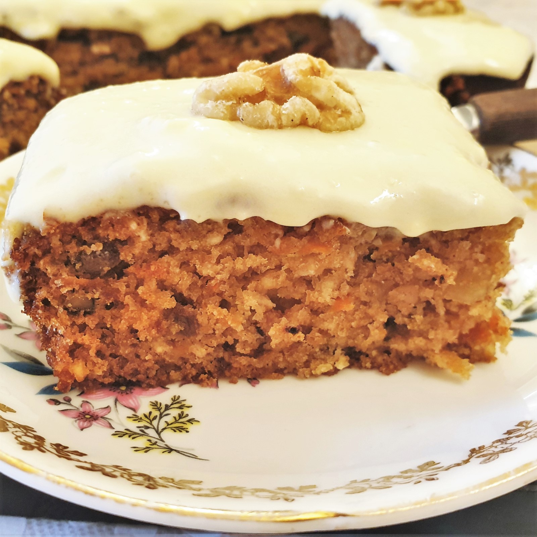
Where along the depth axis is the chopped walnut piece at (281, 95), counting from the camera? 141 mm
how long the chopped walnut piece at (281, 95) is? 28 mm
